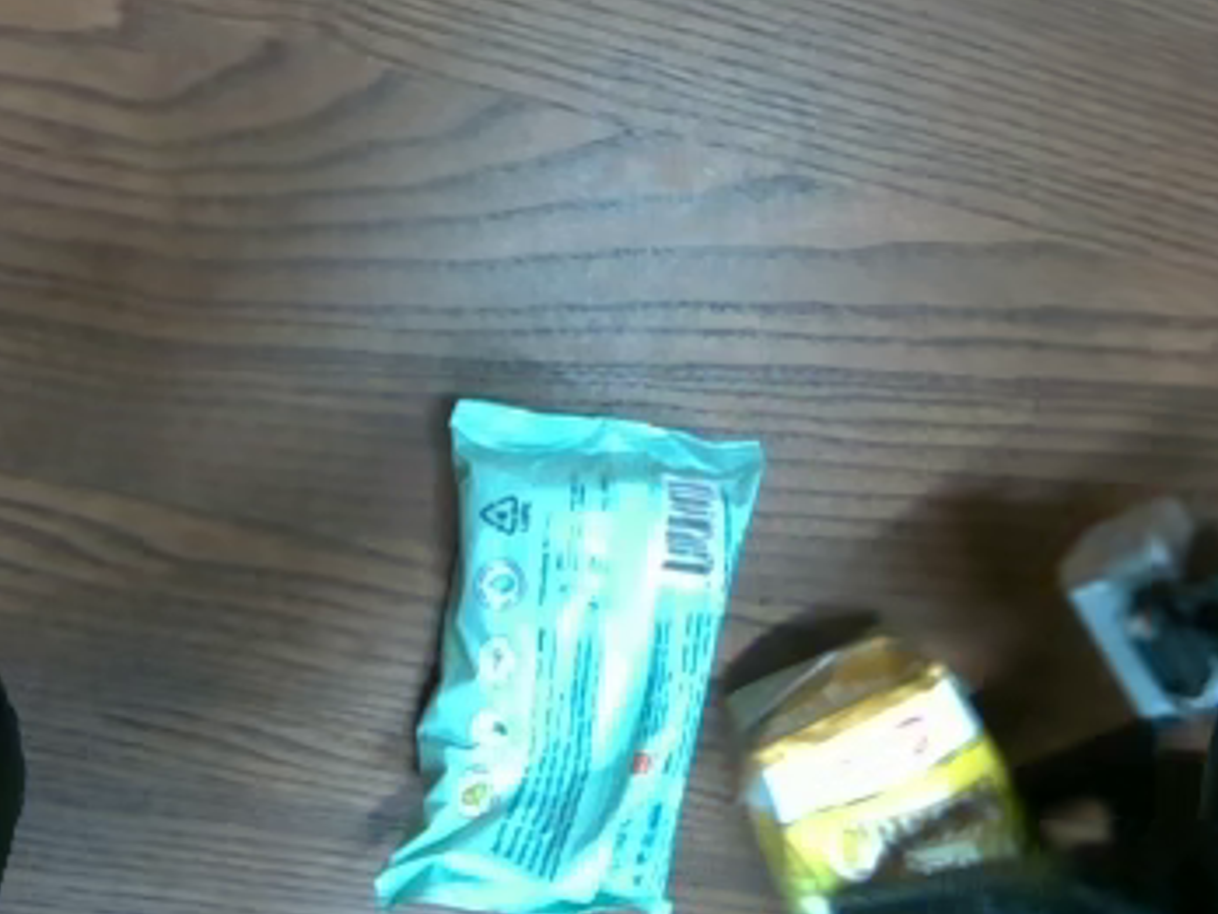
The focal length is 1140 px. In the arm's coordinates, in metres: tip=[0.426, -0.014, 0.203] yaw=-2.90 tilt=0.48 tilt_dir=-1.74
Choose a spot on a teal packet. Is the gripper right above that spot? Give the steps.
Teal packet: pixel (603, 502)
Spot straight below the gripper: (432, 449)
Offset right in the picture ≈ 0.042 m
Offset up in the picture ≈ -0.011 m
Picture right, in the arm's axes = (cos(yaw), sin(yaw)) = (cos(-2.90), sin(-2.90)) = (-0.971, -0.239)
Picture up, in the arm's axes = (-sin(yaw), cos(yaw)) = (0.239, -0.971)
Move = offset right × picture right + offset up × picture up = 0.042 × (-0.971, -0.239) + (-0.011) × (0.239, -0.971) = (-0.043, 0.001) m
New position = tip + move = (0.426, -0.014) + (-0.043, 0.001) = (0.383, -0.013) m
Length of the move = √((-0.043)² + 0.001²) = 0.043 m
Lined up (within 0.02 m)? 0.043 ≥ 0.02, so no
